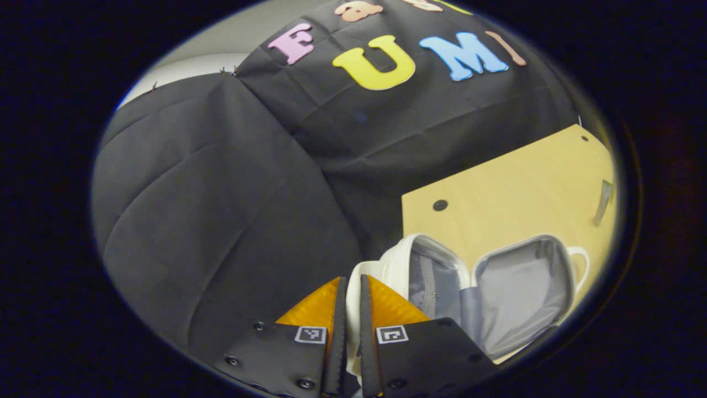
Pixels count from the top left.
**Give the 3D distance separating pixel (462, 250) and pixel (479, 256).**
My estimate is 5.7 cm.

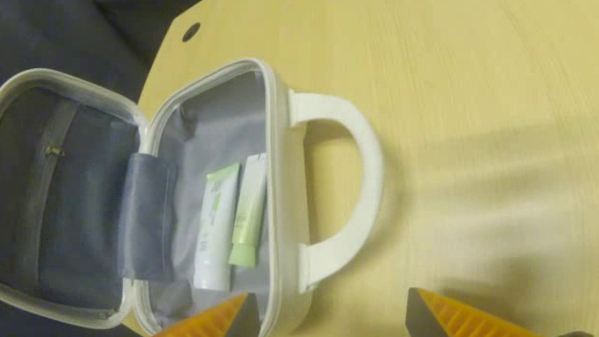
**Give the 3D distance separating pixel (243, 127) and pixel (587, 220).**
My estimate is 31.9 cm.

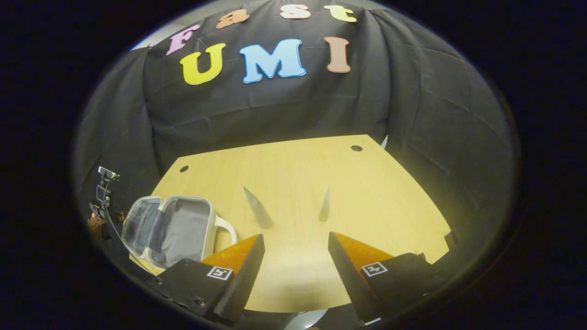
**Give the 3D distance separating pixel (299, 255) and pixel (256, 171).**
My estimate is 35.9 cm.

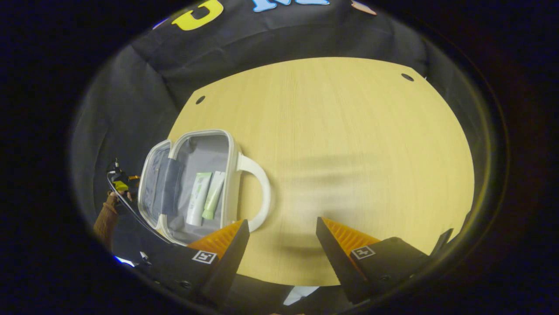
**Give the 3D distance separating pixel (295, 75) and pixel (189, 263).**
My estimate is 50.9 cm.

